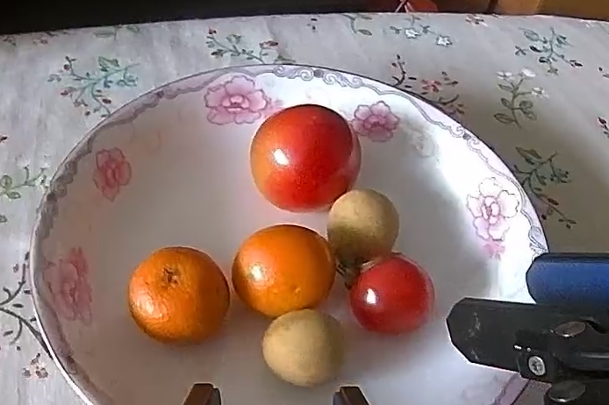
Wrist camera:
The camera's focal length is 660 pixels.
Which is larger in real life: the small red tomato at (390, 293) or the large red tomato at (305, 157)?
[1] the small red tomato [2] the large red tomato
[2] the large red tomato
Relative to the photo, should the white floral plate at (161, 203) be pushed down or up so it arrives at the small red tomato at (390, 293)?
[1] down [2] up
[1] down
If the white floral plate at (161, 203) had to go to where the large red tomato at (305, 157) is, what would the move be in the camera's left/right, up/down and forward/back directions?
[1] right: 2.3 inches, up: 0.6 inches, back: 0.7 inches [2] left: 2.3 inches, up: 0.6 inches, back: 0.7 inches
[1] right: 2.3 inches, up: 0.6 inches, back: 0.7 inches
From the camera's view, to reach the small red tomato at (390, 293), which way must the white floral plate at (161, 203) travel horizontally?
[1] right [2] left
[1] right
